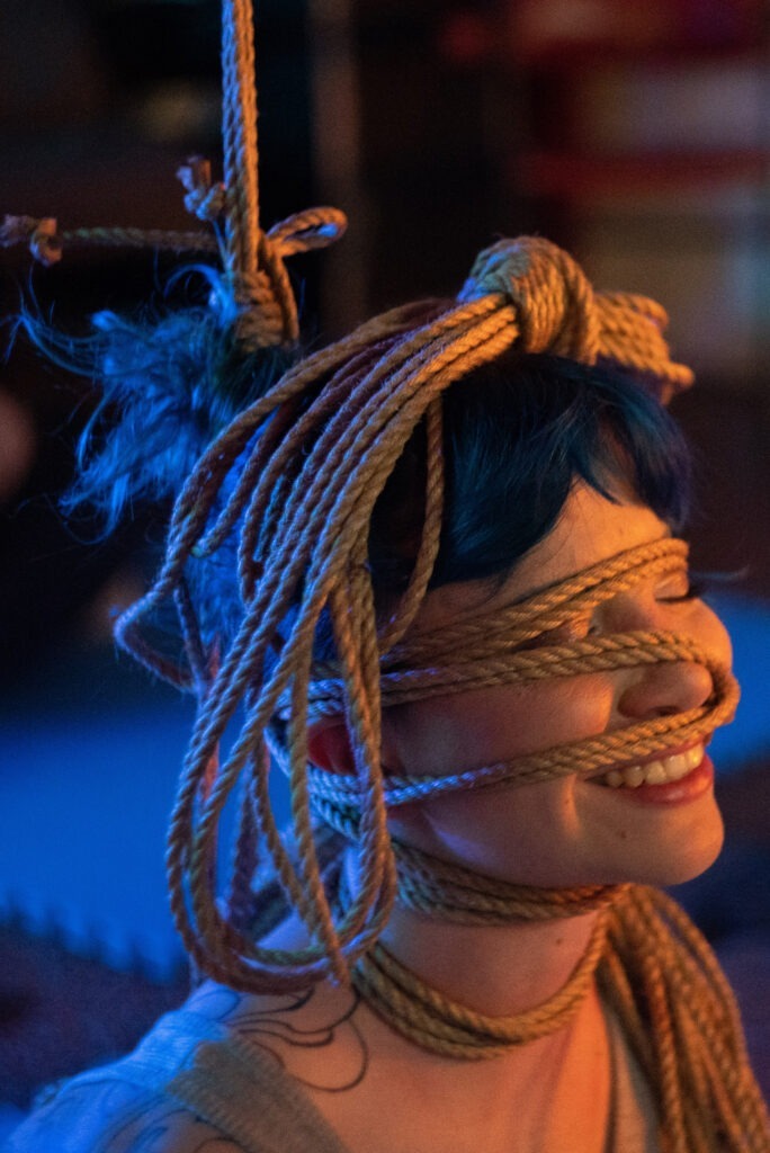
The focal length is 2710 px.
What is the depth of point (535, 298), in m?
1.036
